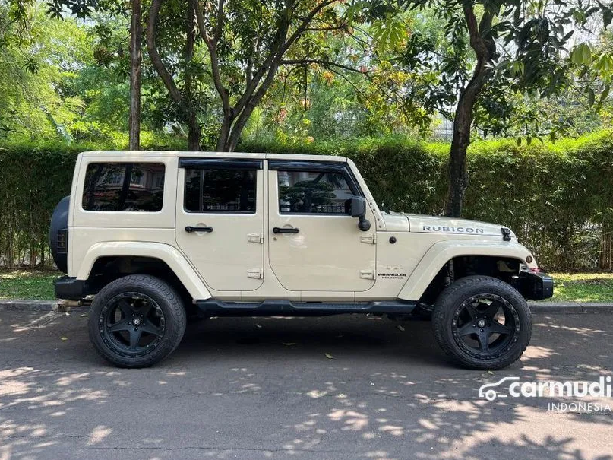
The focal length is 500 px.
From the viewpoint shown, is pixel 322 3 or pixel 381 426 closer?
pixel 381 426

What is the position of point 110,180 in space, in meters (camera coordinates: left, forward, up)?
(1.86, 4.74, 0.47)

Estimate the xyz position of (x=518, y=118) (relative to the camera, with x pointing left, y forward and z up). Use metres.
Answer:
(-3.45, 8.21, 1.82)

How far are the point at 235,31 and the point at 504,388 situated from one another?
7.48m

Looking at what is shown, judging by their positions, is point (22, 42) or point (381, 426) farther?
point (22, 42)

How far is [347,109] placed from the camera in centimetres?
2555

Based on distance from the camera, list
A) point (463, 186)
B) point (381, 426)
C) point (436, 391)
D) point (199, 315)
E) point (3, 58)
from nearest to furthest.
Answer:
1. point (381, 426)
2. point (436, 391)
3. point (199, 315)
4. point (463, 186)
5. point (3, 58)

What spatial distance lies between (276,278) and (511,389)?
2.25 meters

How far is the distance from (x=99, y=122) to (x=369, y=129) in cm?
1433

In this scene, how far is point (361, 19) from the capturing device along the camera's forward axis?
8030 mm

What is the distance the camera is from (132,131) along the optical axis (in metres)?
7.67

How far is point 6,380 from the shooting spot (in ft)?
14.2

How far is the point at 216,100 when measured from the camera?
40.1 feet

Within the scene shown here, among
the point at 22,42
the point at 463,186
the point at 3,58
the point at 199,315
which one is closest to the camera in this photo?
the point at 199,315

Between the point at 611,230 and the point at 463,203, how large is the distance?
2.85 m

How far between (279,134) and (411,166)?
2.99 m

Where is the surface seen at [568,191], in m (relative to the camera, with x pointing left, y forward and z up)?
(-4.92, 9.51, 0.71)

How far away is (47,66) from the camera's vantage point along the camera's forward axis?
1606 centimetres

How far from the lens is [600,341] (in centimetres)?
570

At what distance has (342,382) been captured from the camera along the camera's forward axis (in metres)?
4.36

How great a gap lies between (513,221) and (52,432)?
28.1 ft

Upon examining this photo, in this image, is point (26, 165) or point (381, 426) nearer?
point (381, 426)

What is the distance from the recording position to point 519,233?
972 centimetres
